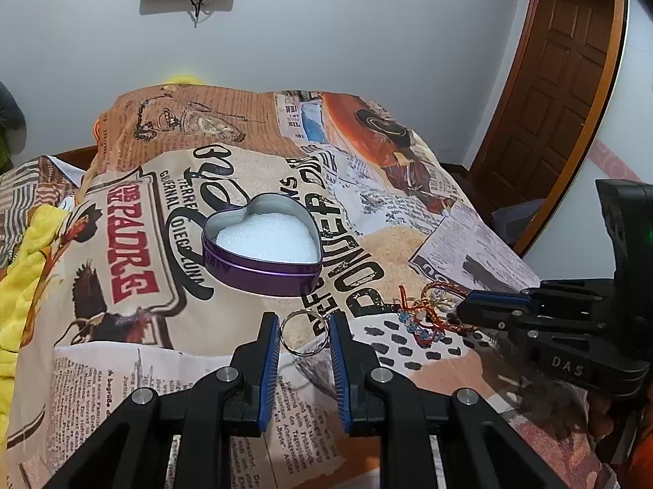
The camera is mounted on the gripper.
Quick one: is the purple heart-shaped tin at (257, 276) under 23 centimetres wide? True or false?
true
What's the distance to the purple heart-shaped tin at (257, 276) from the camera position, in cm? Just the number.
20.8
